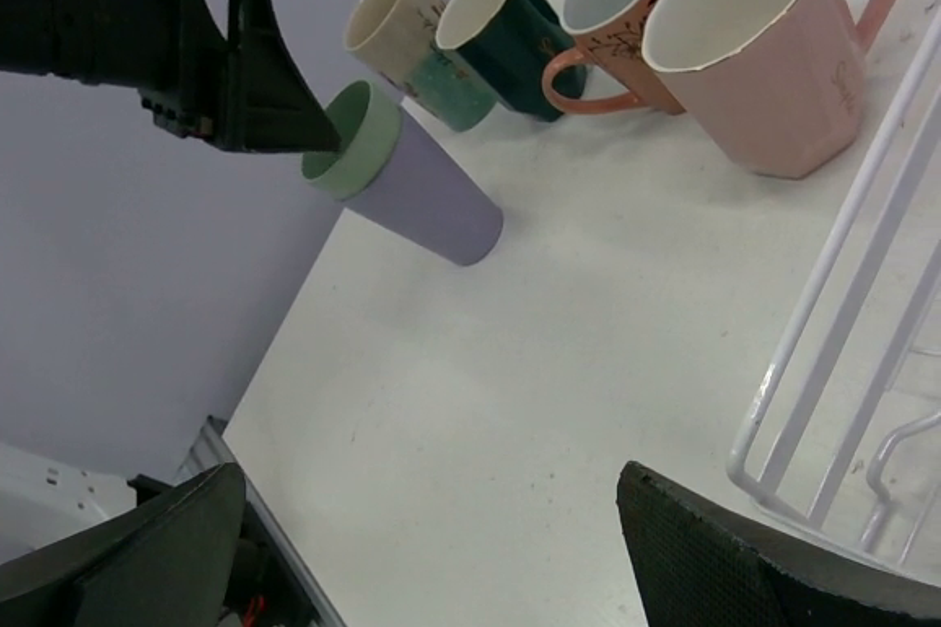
Drawing a vertical line through the salmon mug at [762, 62], how many of the dark green mug at [494, 26] and the salmon mug at [762, 62] lie strictly to its left in the picture: none or one?
Answer:
One
To make the dark green mug at [494, 26] as far from the camera as the salmon mug at [762, 62], which way would the dark green mug at [494, 26] need to move, away from the camera or toward the camera?
Answer:
Toward the camera
Which way should the salmon mug at [762, 62] slide to reach the nearer side edge of the photo, right or left?
Answer:
Right
After exchanging the two side halves of this picture, would the left half contain the part of the dish rack at [840, 424]?
Answer:
Yes
If a perception system reported the dark green mug at [494, 26]'s side relative to the gripper in the camera view without error, which side would it report, left or right?
Answer:
Right
